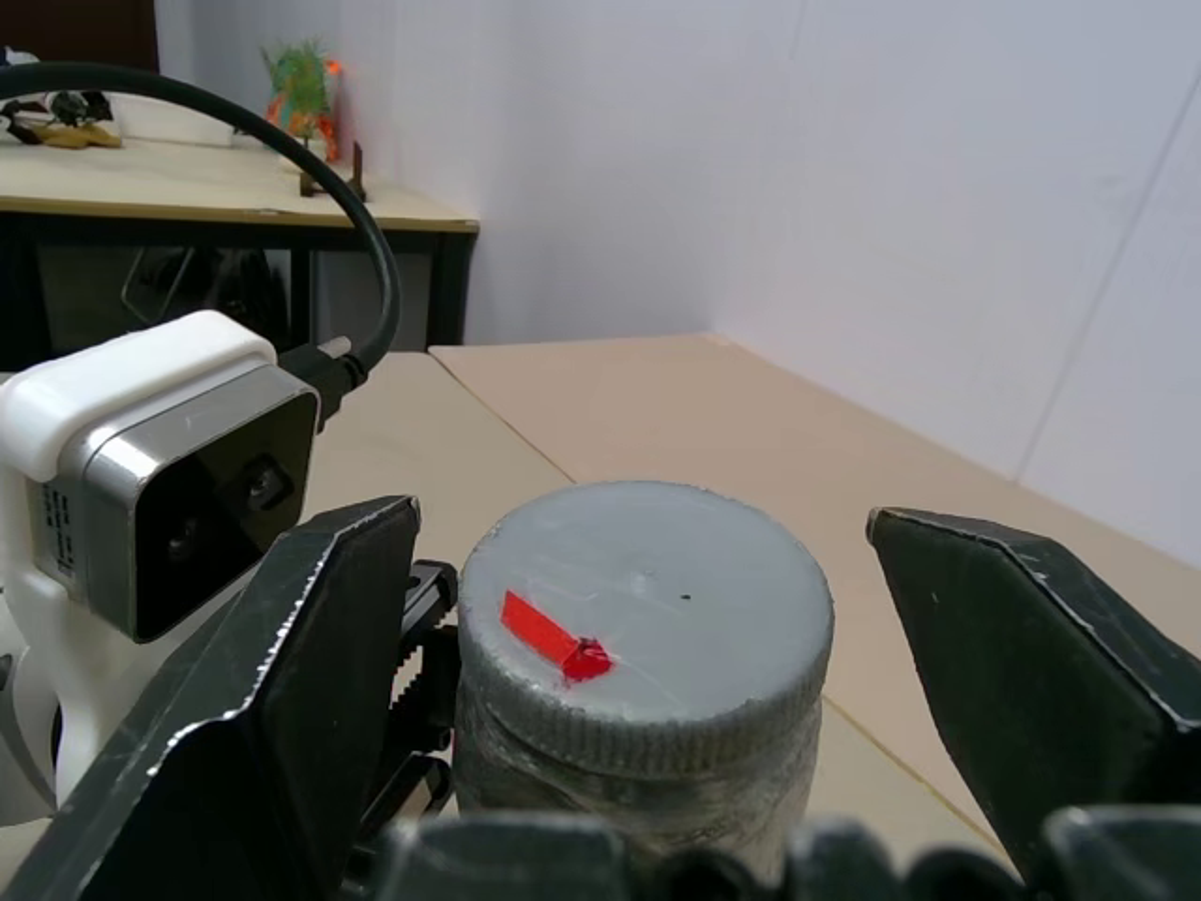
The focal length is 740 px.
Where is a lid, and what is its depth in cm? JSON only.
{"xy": [646, 629], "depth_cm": 7.8}
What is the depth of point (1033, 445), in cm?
63.1
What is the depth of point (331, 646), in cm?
7.0
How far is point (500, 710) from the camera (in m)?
0.075
